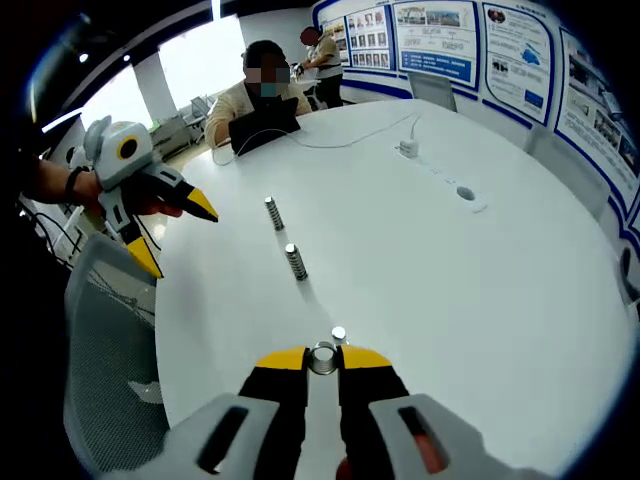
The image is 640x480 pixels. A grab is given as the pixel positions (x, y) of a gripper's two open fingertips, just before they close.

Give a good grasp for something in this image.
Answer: [[279, 282], [312, 247]]

